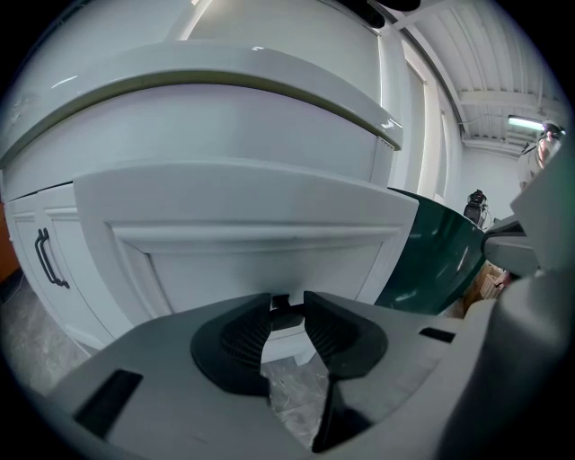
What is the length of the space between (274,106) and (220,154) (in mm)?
78

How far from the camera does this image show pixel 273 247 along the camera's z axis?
0.084 m

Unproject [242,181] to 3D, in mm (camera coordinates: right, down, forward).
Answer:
(-22, -23, 61)

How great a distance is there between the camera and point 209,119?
10.2cm

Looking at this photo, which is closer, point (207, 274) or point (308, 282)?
point (207, 274)

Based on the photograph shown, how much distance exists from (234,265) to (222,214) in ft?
0.117

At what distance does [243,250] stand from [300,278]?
0.051 m

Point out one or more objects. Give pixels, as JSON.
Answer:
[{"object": "black bar handle", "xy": [46, 257]}]

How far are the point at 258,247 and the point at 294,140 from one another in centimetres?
12.6

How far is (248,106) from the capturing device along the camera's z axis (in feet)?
0.355

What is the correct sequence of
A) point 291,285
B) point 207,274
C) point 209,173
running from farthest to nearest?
point 291,285, point 207,274, point 209,173

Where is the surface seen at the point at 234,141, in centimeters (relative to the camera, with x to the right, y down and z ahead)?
(-5.4, -8.9, 11.8)

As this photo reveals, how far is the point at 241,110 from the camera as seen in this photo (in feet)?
0.353

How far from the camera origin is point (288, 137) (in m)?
0.133

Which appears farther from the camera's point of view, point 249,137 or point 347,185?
point 249,137

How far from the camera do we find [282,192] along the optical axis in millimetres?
70

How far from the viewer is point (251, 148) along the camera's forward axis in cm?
12.7

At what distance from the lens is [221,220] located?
0.216 ft
